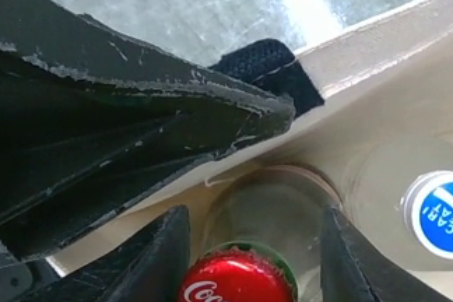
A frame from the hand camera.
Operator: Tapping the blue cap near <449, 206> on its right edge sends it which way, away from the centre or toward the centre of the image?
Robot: Toward the centre.
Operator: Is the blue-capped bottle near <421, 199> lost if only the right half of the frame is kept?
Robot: No.
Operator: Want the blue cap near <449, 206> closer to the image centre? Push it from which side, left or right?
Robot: Right.
